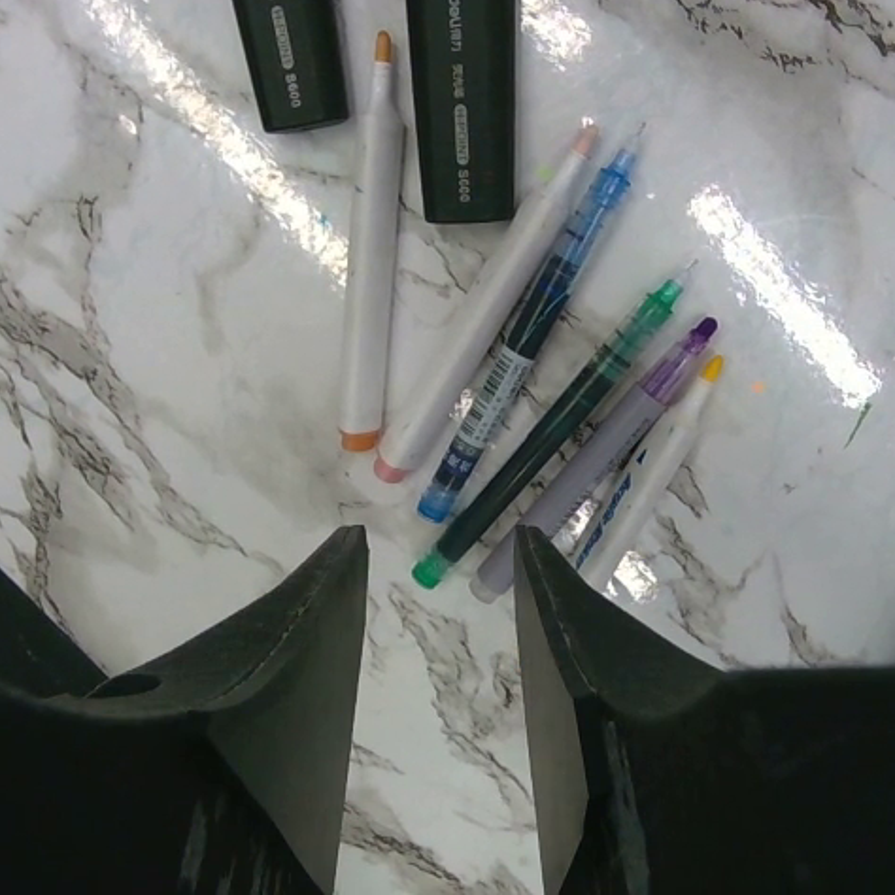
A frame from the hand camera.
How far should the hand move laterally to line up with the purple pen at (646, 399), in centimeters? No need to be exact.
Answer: Right by 5 cm
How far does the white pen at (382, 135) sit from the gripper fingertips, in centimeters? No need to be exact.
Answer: 11 cm
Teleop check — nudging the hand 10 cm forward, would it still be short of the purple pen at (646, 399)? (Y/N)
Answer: N
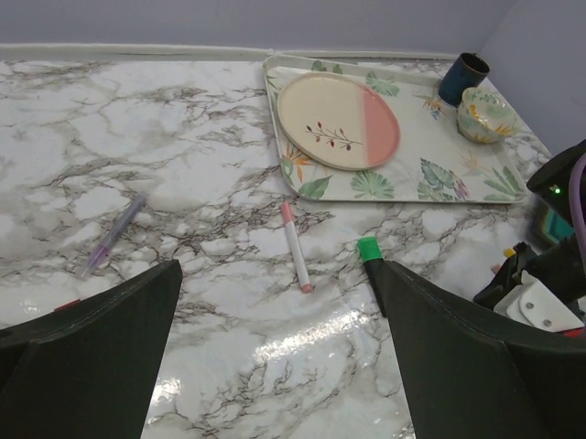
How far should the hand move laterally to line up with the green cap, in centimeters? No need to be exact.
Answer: Right by 10 cm
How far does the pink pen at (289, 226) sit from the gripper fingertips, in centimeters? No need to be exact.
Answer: 31 cm
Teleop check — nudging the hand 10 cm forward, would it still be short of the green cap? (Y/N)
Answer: Y
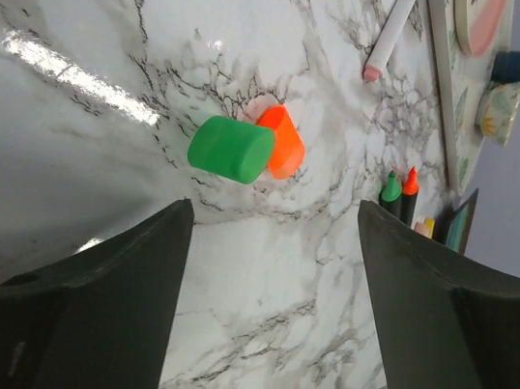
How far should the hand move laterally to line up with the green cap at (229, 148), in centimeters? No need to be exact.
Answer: Left by 2 cm
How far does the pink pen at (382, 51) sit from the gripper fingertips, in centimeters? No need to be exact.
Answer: 18 cm
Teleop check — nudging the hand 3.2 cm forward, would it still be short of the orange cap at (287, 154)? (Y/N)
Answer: Y
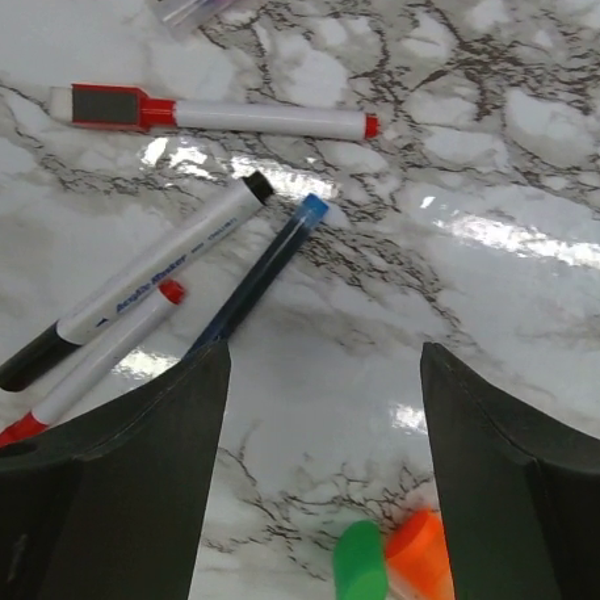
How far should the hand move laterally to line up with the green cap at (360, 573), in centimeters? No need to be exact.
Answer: Right by 1 cm
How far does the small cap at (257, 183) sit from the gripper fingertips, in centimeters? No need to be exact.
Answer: 7 cm
